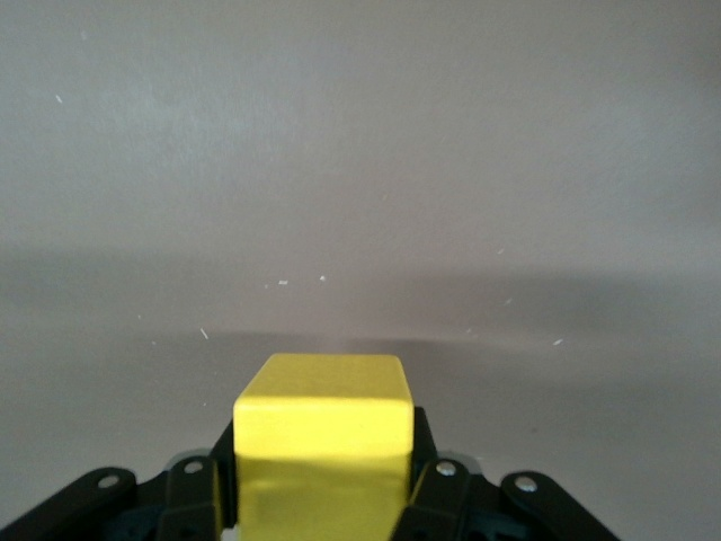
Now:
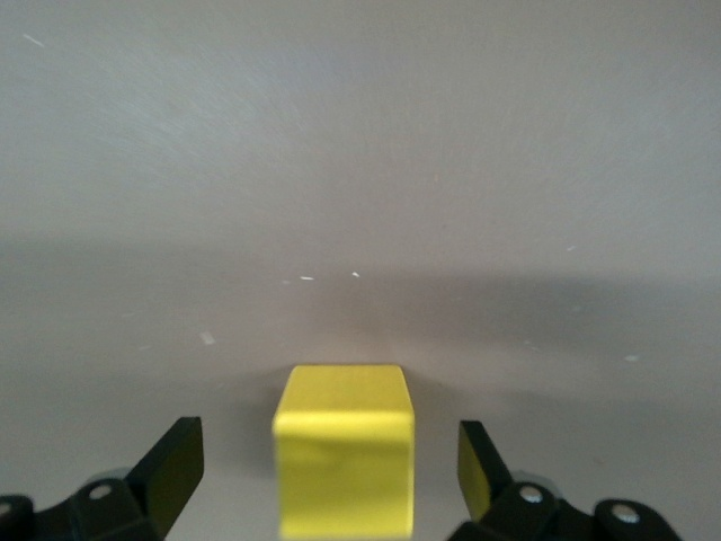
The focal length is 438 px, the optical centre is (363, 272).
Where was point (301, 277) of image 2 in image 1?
[280, 282]
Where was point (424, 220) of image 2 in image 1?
[380, 231]
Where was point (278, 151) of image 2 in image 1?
[257, 178]
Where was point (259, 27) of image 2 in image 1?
[238, 77]
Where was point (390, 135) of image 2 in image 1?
[349, 162]
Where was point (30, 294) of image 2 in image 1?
[60, 302]
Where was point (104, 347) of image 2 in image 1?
[121, 344]
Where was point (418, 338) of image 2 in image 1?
[380, 330]
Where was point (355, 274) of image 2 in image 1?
[323, 278]
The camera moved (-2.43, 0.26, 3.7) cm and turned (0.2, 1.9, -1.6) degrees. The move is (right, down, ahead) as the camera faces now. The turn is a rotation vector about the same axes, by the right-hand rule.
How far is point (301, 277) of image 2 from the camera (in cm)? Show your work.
In image 1: (280, 282)
Lens distortion: small
With the camera's turn undone = (280, 282) rotated by (-0.2, -1.9, 1.6) degrees = (265, 281)
Parallax in x = 265 - 301 = -36 px
Pixels from centre = 265 - 363 = -98 px
Depth = (focal length * move right - pixels from centre * move ahead) / parallax = (438 * (-2.43) - (-98) * 3.7) / (-36) = (-1064.34 - (-362.6)) / (-36) = -701.74 / (-36) = 19.5 cm
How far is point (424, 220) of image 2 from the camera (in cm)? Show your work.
In image 1: (380, 231)
Lens distortion: small
With the camera's turn undone = (380, 231) rotated by (-0.2, -1.9, 1.6) degrees = (367, 233)
Parallax in x = 367 - 424 = -57 px
Pixels from centre = 367 - 363 = 4 px
Depth = (focal length * move right - pixels from centre * move ahead) / parallax = (438 * (-2.43) - 4 * 3.7) / (-57) = (-1064.34 - 14.8) / (-57) = -1079.14 / (-57) = 18.9 cm
